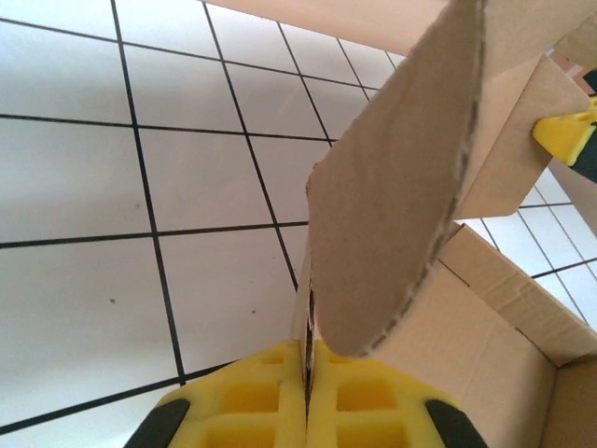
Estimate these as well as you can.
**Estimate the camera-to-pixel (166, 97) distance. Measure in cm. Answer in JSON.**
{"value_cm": 33}

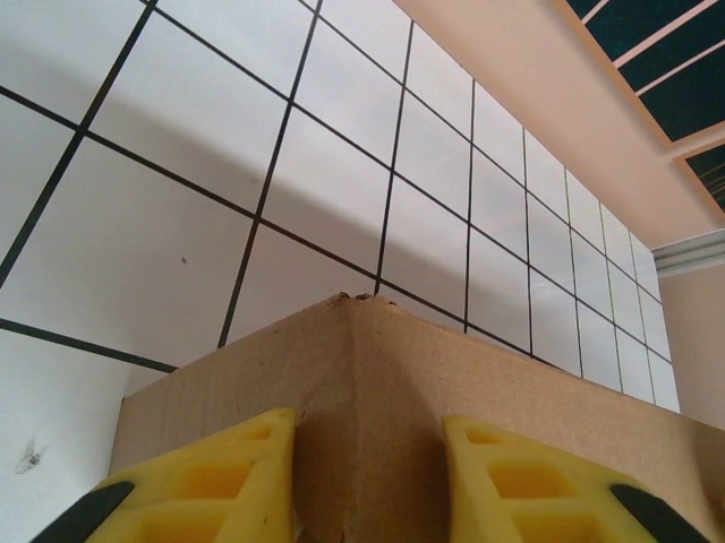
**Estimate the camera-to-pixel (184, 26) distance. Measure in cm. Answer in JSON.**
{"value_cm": 28}

